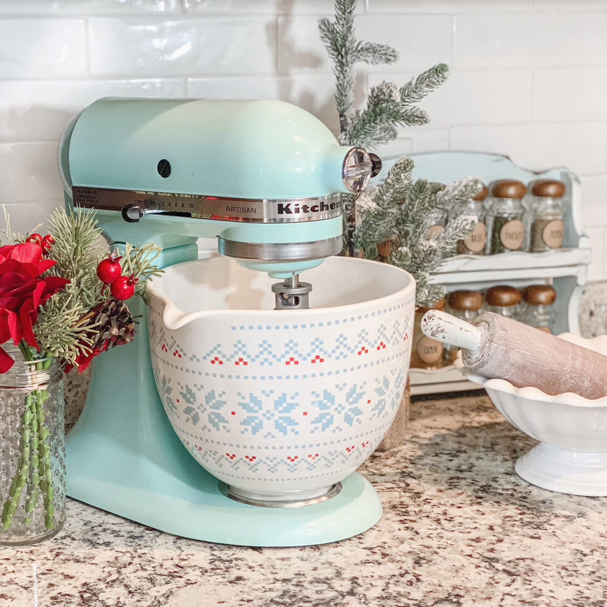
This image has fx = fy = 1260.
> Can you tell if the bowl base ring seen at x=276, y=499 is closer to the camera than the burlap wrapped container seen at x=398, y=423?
Yep
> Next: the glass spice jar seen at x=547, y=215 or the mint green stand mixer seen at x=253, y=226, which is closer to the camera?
The mint green stand mixer
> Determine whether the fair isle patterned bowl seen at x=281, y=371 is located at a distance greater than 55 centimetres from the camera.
Yep
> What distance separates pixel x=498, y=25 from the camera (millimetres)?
1408 millimetres
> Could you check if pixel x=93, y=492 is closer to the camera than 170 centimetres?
Yep
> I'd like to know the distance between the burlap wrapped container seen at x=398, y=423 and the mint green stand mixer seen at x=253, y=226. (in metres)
0.335 metres
